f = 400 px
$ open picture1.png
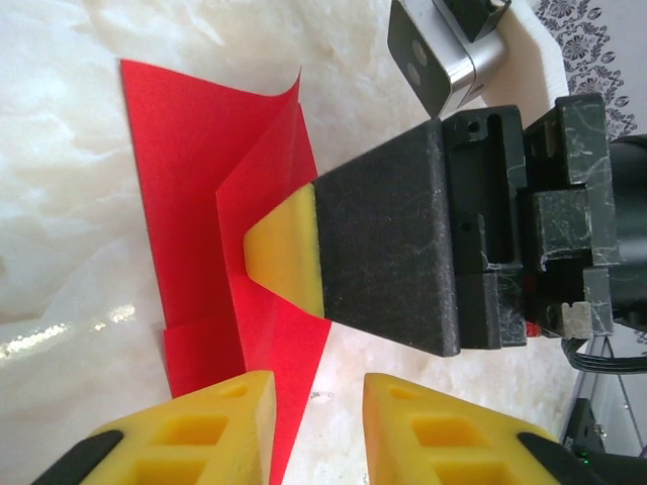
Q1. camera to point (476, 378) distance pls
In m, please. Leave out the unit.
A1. 0.282

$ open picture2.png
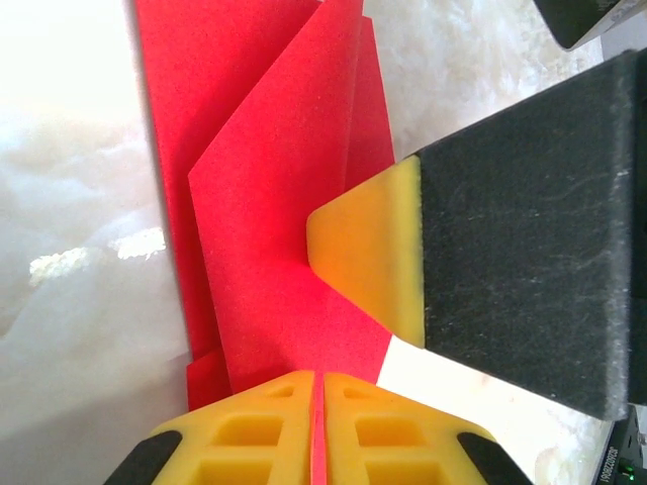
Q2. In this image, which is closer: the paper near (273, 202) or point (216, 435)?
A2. point (216, 435)

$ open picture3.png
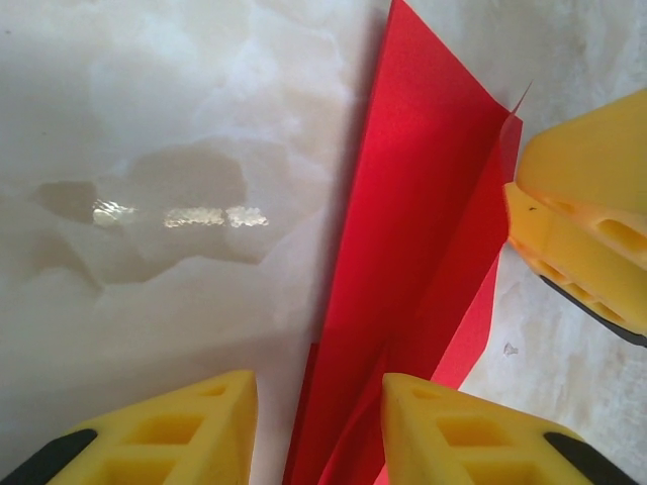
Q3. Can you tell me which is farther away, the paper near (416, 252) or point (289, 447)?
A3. paper near (416, 252)

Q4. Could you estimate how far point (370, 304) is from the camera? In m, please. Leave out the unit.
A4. 0.121

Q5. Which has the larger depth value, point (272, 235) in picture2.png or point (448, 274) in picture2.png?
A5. point (272, 235) in picture2.png

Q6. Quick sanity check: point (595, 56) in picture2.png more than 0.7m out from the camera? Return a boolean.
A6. false

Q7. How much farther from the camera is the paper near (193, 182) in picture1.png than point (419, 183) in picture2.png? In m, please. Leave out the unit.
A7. 0.088

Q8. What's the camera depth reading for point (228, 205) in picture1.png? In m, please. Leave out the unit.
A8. 0.163

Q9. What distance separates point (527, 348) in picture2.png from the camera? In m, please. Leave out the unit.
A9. 0.060

